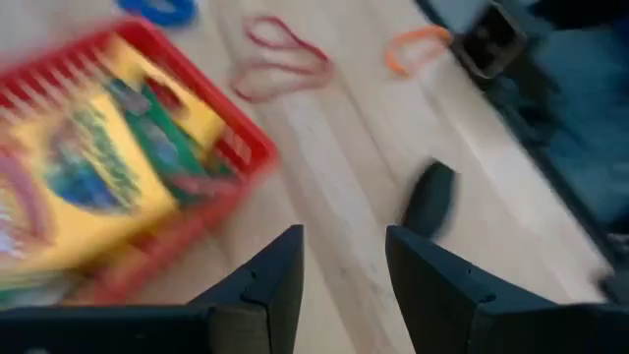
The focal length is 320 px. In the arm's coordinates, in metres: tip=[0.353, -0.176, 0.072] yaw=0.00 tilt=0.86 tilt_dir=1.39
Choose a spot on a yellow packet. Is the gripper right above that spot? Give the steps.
Yellow packet: pixel (84, 193)
Where the gripper would land: (307, 280)
Offset right in the picture ≈ -0.102 m
Offset up in the picture ≈ 0.023 m
Picture right, in the arm's axes = (cos(yaw), sin(yaw)) = (cos(0.00), sin(0.00)) = (1.000, 0.000)
Picture up, in the arm's axes = (-sin(yaw), cos(yaw)) = (0.000, 1.000)
Move = offset right × picture right + offset up × picture up = -0.102 × (1.000, 0.000) + 0.023 × (0.000, 1.000) = (-0.102, 0.023) m
Goal = tip + move = (0.353, -0.176) + (-0.102, 0.023) = (0.251, -0.153) m
Distance to move = √((-0.102)² + 0.023²) = 0.105 m
Lined up (within 0.02 m)? 0.105 ≥ 0.02, so no
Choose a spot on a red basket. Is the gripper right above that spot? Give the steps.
Red basket: pixel (246, 147)
Where the gripper would land: (307, 280)
Offset right in the picture ≈ -0.039 m
Offset up in the picture ≈ 0.052 m
Picture right, in the arm's axes = (cos(yaw), sin(yaw)) = (cos(0.00), sin(0.00)) = (1.000, 0.000)
Picture up, in the arm's axes = (-sin(yaw), cos(yaw)) = (0.000, 1.000)
Move = offset right × picture right + offset up × picture up = -0.039 × (1.000, 0.000) + 0.052 × (0.000, 1.000) = (-0.039, 0.052) m
Goal = tip + move = (0.353, -0.176) + (-0.039, 0.052) = (0.314, -0.124) m
Distance to move = √((-0.039)² + 0.052²) = 0.065 m
Lined up (within 0.02 m)? 0.065 ≥ 0.02, so no
